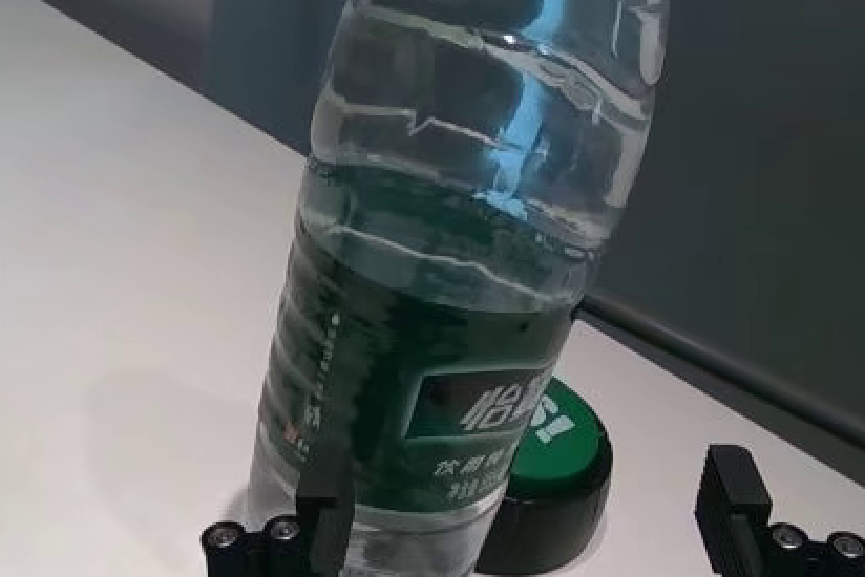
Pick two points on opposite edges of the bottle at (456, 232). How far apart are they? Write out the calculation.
Physical span ≈ 5.9 cm
Edges: (299, 194), (594, 267)
Apparent span = sqrt((594 - 299)^2 + (267 - 194)^2) = 304 px
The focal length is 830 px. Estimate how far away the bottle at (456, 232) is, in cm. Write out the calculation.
Depth = focal length * physical span / apparent span = 830 * 5.9 / 304 = 16.1 cm
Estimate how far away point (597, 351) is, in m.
0.403
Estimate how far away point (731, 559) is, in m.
0.150
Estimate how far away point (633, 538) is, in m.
0.298
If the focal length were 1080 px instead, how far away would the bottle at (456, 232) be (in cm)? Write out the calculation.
Depth = focal length * physical span / apparent span = 1080 * 5.9 / 304 = 21.0 cm
